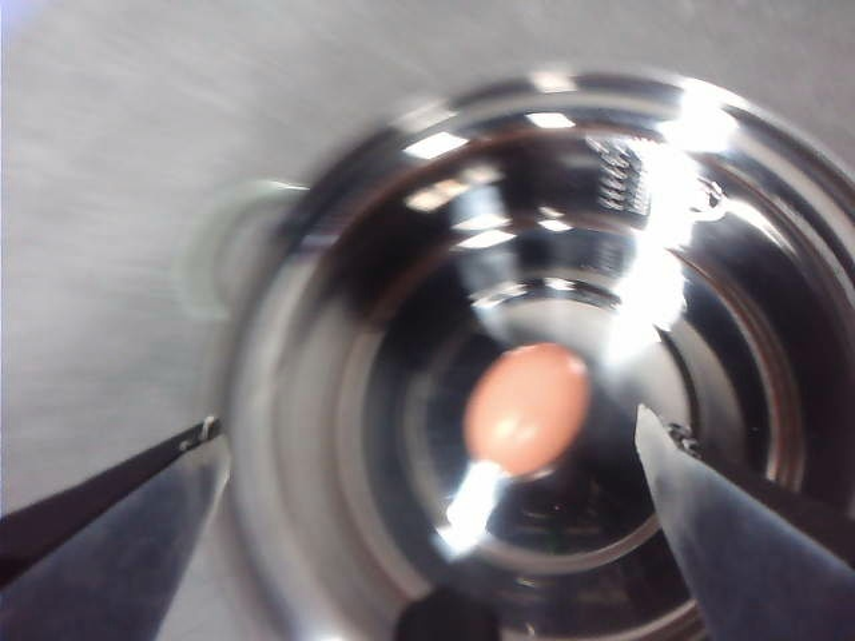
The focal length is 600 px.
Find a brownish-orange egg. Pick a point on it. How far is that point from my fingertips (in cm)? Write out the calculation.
Where the fingertips would meet: at (437, 434), depth ≈ 13.4 cm
Brownish-orange egg: at (527, 407), depth ≈ 23.5 cm
Ahead = object depth − fingertip depth = 23.5 − 13.4 = 10.1 cm
Right of the fingertips ≈ 3.5 cm
Down from the fingertips ≈ 0.9 cm
Total distance = √(ahead² + right² + down²) = √(10.1² + 3.5² + 0.9²) = 10.7 cm
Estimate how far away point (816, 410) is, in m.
0.211
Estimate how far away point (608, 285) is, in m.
0.295
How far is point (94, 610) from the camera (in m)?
0.087
